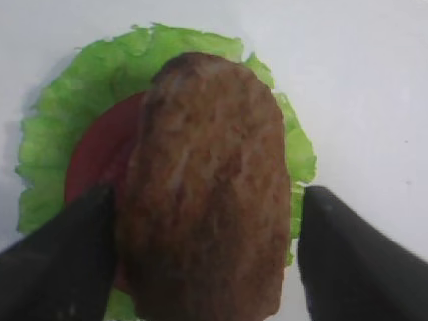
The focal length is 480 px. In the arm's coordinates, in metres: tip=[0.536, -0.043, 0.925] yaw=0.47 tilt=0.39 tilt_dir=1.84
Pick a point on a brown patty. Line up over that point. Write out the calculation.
Brown patty: at (208, 197)
Spot straight below the gripper: (210, 222)
Offset right in the image ≈ -0.002 m
Offset up in the image ≈ 0.008 m
Image right, in the arm's axes = (cos(yaw), sin(yaw)) = (cos(0.47), sin(0.47)) = (0.892, 0.453)
Image up, in the arm's axes = (-sin(yaw), cos(yaw)) = (-0.453, 0.892)
Move = offset right × image right + offset up × image up = -0.002 × (0.892, 0.453) + 0.008 × (-0.453, 0.892) = (-0.005, 0.006) m
Target = tip + move = (0.536, -0.043) + (-0.005, 0.006) = (0.531, -0.037) m
Length of the move = √((-0.005)² + 0.006²) = 0.008 m
Lined up to begin with (within 0.02 m)? 0.008 < 0.02, so yes
